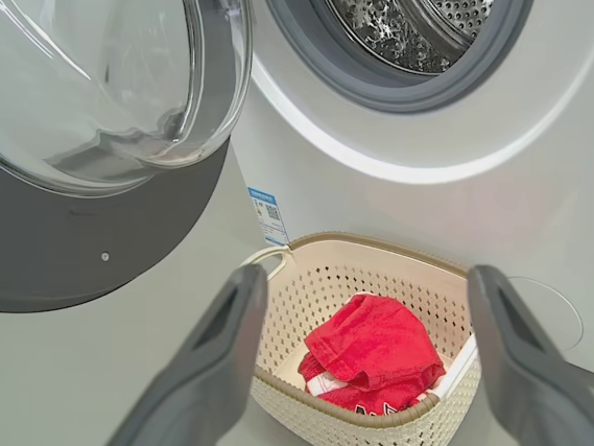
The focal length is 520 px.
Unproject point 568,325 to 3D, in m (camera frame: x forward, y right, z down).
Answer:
(0.506, 0.285, 0.107)

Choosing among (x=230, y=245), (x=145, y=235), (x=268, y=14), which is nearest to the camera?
(x=145, y=235)

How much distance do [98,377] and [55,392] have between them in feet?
0.195

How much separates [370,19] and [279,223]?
0.327 meters

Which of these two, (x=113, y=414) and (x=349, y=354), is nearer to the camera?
(x=349, y=354)

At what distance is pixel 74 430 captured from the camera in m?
0.647

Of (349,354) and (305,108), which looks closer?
(349,354)

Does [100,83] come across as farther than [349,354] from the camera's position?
No

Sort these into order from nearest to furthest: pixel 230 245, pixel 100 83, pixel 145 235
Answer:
pixel 100 83
pixel 145 235
pixel 230 245

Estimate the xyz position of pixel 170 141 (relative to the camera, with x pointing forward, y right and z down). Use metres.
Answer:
(0.431, -0.101, -0.064)

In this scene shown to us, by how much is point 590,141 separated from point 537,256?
0.132 metres

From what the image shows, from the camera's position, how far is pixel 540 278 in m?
0.499

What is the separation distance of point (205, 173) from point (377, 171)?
7.36 inches

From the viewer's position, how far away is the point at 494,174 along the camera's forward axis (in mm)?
480

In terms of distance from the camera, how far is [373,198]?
1.983 ft

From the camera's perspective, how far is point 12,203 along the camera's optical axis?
14.40 inches

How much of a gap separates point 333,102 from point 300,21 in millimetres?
96

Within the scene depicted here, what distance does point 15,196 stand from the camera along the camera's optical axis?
36.7 cm

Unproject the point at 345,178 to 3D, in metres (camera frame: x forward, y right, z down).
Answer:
(0.620, 0.057, -0.053)

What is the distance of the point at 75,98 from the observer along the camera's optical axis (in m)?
0.377

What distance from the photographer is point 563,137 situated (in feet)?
1.368

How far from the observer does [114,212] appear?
1.466ft

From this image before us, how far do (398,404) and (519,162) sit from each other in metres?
0.249
